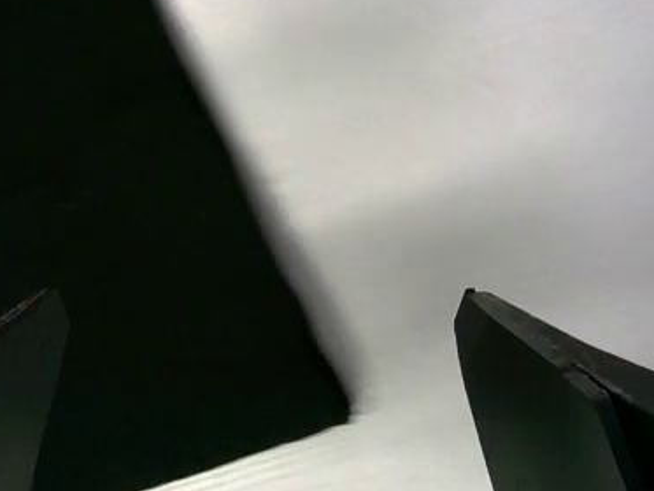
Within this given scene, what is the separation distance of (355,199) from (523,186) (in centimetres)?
5.0

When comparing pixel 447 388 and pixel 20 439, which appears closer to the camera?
pixel 20 439

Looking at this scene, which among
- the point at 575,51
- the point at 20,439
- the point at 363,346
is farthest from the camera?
the point at 363,346

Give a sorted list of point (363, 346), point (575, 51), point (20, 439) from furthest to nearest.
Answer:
point (363, 346) > point (575, 51) > point (20, 439)

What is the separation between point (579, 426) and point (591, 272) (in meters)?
0.129

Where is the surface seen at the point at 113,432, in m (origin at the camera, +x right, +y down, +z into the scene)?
(-0.078, 0.068, 0.248)

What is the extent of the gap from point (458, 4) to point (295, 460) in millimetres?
158

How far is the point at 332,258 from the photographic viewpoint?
22.2cm

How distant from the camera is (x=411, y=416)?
23.4 cm

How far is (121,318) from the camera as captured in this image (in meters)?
0.235

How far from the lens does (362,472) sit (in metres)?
0.242

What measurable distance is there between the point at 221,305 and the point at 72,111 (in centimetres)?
8.1

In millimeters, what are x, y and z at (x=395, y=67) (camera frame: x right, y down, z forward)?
(20, -53, 204)

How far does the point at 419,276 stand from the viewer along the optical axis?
0.724 feet

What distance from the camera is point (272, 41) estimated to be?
8.10 inches

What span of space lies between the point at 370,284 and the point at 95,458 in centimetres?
12.3

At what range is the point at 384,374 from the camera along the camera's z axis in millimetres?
231

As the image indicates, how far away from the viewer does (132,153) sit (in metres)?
0.218

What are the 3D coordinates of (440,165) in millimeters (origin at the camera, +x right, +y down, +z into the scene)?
(34, -24, 211)

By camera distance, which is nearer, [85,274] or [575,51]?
[575,51]

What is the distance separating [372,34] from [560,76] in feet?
0.179

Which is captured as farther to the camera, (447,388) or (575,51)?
(447,388)

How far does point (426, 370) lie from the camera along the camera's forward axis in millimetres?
229
